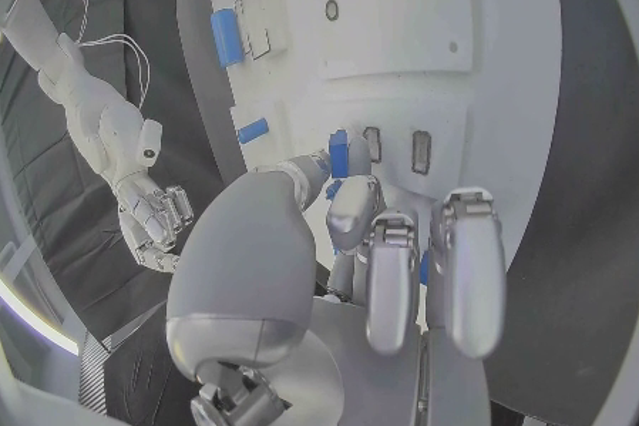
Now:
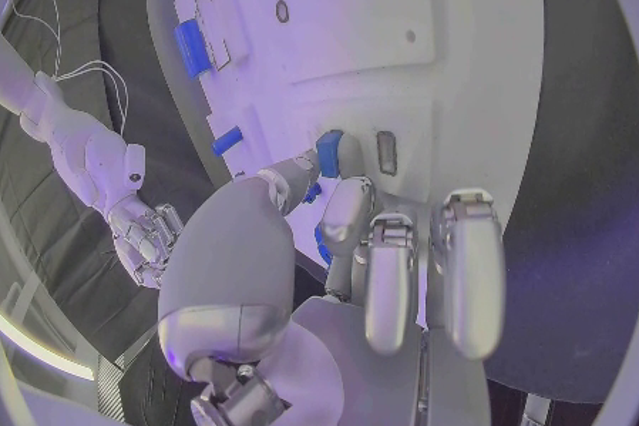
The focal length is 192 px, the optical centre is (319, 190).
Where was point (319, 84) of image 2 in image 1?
[359, 83]
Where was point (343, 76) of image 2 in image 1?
[384, 77]
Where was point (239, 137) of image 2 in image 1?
[265, 129]
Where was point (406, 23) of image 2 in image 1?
[450, 35]
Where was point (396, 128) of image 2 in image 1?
[432, 129]
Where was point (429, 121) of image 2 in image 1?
[462, 125]
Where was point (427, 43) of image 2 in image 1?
[466, 55]
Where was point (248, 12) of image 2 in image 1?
[293, 7]
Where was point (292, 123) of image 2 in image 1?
[325, 118]
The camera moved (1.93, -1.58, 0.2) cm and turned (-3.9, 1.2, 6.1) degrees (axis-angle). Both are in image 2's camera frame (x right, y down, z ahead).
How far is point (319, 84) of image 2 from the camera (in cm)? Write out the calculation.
Match in image 1: (359, 83)
Lens distortion: too large to triangulate
Depth ~ 12.7 cm
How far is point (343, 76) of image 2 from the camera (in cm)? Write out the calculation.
Match in image 1: (384, 77)
Lens distortion: too large to triangulate
Depth ~ 11.2 cm
